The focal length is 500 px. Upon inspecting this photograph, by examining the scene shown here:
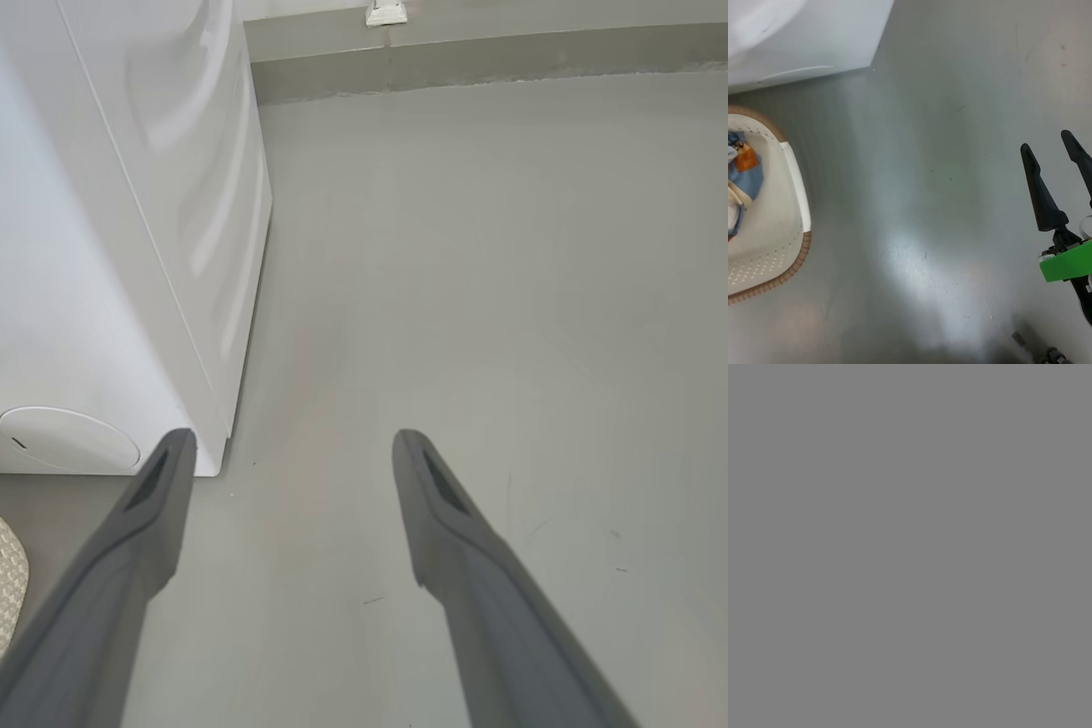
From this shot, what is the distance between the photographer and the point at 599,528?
401mm

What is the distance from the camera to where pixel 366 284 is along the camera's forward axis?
22.43 inches

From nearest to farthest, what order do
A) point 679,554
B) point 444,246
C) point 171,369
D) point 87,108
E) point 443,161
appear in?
point 87,108
point 171,369
point 679,554
point 444,246
point 443,161

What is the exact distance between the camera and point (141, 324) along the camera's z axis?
256 millimetres

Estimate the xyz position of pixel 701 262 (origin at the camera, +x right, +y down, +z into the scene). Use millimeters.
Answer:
(347, -106, 577)

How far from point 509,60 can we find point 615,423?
645 millimetres

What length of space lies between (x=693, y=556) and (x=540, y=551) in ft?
0.339

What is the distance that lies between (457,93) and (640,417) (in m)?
0.616

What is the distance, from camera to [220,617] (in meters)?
0.353

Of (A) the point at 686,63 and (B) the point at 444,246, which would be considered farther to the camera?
(A) the point at 686,63

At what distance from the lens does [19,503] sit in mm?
402

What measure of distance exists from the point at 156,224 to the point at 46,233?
7.6 centimetres

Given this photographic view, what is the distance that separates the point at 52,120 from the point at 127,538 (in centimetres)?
18.2

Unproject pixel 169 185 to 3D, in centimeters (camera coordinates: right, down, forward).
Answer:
(-11.8, -11.0, 29.1)

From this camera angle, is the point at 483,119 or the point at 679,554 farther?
the point at 483,119

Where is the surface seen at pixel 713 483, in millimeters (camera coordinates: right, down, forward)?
(263, 91, 423)

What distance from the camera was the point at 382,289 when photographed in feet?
1.853

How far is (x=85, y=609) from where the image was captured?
5.7 centimetres

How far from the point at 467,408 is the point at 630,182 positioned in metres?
0.407

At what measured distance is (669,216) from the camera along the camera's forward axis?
0.626m

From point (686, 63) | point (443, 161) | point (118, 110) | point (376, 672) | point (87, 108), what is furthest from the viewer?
point (686, 63)

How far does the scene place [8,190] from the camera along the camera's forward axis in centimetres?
18.4
